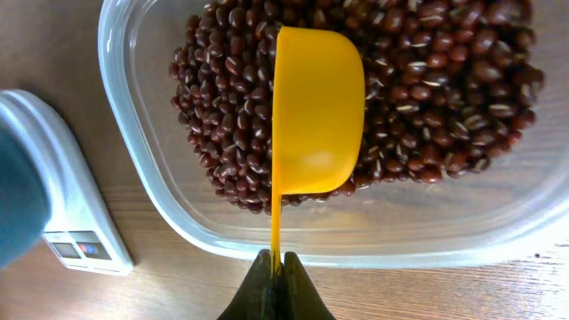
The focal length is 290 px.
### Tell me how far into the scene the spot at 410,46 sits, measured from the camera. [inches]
Approximately 3.8 inches.

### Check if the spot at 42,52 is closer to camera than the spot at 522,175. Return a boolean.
False

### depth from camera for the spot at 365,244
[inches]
Looks like 6.9 inches.

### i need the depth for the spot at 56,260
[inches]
Roughly 17.5 inches.

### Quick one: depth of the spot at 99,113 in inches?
10.4 inches, roughly.

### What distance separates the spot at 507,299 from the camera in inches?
The depth is 5.7 inches.

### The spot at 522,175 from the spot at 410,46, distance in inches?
About 3.3 inches, straight-line.

